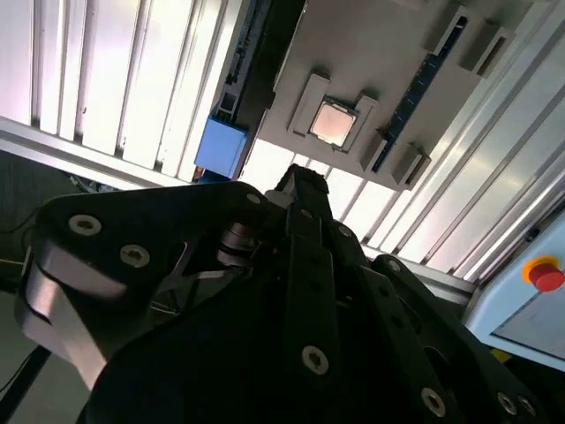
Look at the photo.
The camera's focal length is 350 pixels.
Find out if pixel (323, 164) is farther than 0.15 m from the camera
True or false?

True.

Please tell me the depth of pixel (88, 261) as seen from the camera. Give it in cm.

About 6.7 cm.

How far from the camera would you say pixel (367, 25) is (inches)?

About 10.9 in.

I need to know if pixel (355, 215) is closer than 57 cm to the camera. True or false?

True.

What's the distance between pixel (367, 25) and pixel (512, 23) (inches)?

About 4.5 in.

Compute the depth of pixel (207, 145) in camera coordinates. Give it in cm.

About 17.3 cm.

